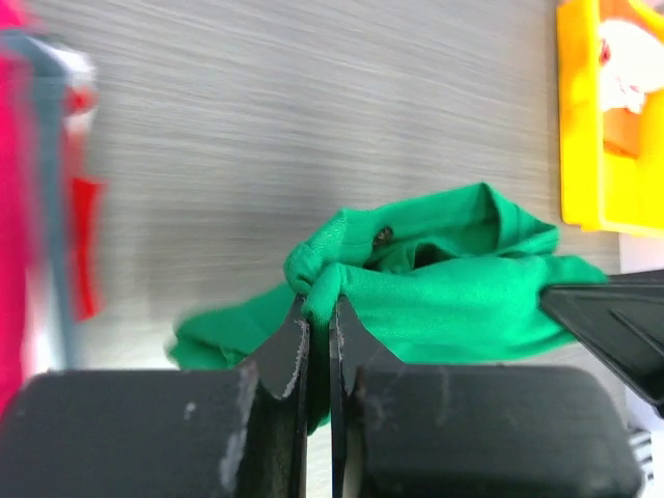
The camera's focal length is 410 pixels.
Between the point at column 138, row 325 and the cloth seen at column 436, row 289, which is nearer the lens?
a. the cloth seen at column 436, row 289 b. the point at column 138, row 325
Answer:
a. the cloth seen at column 436, row 289
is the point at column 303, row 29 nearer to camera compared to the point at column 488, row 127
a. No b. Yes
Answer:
b. Yes
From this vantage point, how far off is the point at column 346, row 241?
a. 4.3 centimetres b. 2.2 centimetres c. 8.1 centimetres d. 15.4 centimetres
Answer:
d. 15.4 centimetres
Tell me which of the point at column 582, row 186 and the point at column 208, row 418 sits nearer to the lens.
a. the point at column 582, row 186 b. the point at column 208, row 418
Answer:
b. the point at column 208, row 418
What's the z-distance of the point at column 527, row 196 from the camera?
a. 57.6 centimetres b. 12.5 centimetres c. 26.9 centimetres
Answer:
a. 57.6 centimetres
